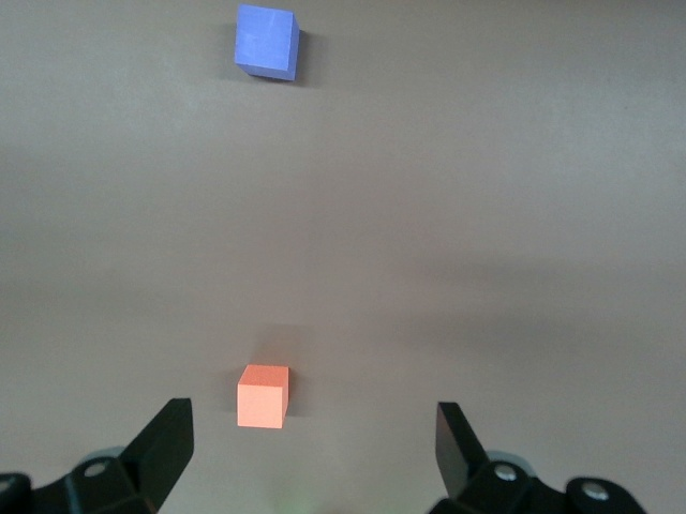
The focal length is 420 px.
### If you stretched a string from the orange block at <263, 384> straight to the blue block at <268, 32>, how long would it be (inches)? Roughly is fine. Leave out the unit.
17

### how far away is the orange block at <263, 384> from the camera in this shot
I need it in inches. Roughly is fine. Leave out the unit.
22

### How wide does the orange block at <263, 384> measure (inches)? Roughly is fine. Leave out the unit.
3

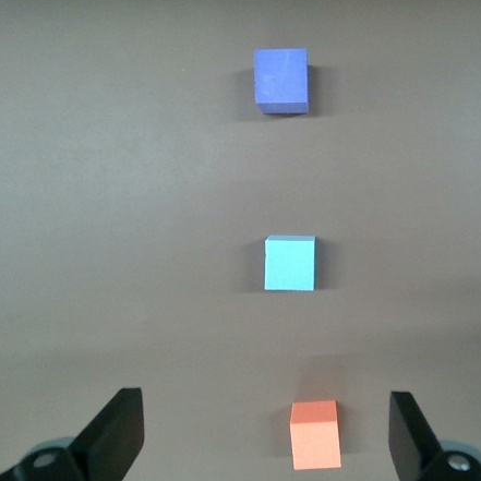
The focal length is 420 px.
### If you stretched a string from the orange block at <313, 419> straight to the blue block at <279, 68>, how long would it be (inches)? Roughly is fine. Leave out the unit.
17

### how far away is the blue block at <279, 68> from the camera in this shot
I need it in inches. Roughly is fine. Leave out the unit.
19

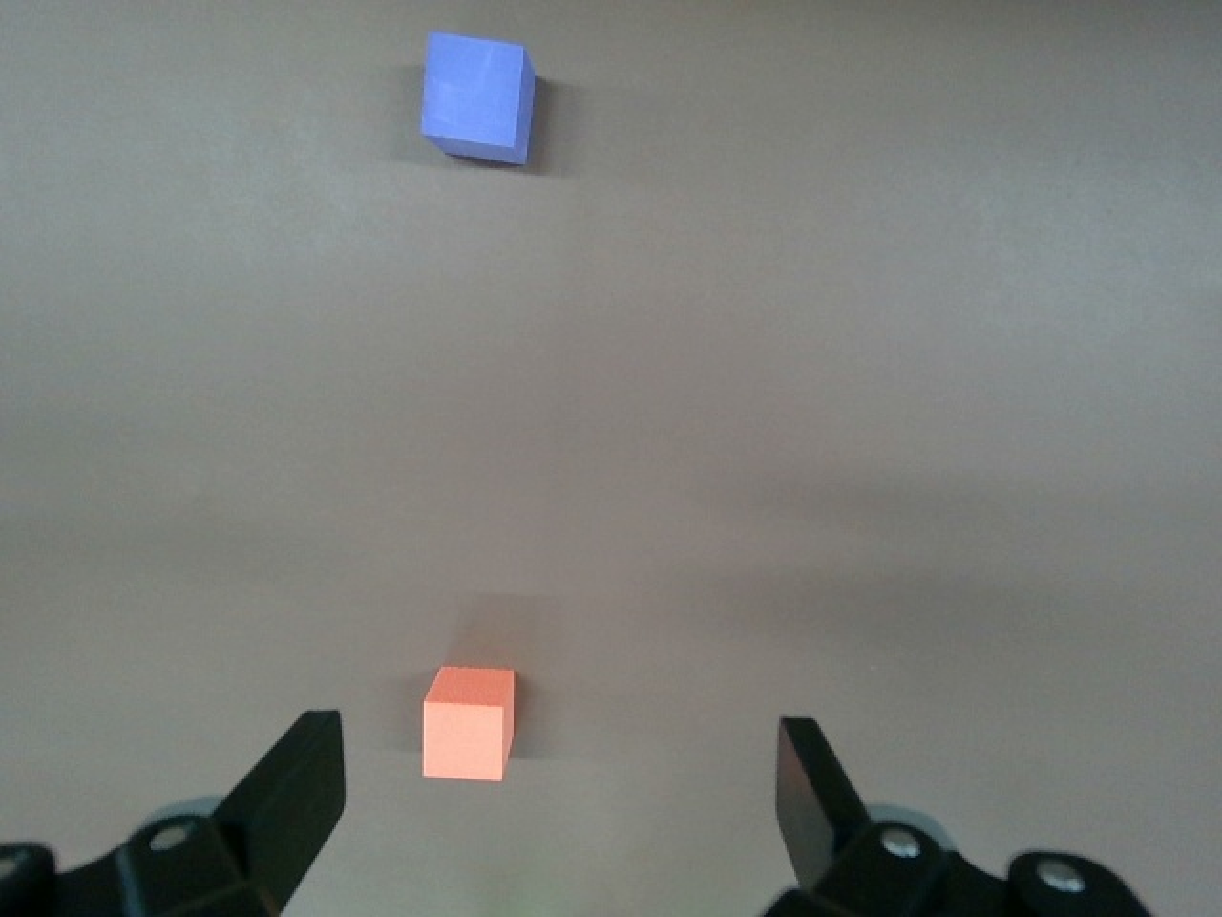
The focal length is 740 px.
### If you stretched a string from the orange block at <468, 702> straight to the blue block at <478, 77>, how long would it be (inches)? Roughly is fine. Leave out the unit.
17

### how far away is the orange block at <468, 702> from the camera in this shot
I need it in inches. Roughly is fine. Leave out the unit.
22

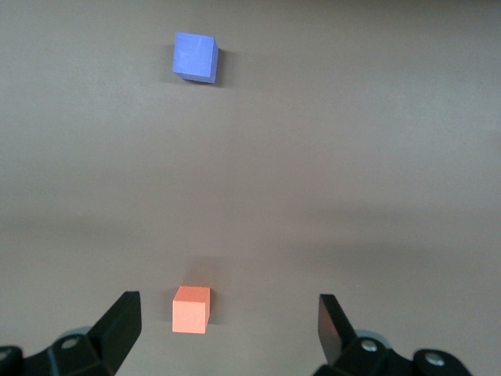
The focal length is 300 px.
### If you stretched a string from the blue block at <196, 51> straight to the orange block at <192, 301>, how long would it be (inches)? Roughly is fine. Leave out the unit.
17

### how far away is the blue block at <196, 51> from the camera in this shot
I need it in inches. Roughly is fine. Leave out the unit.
18

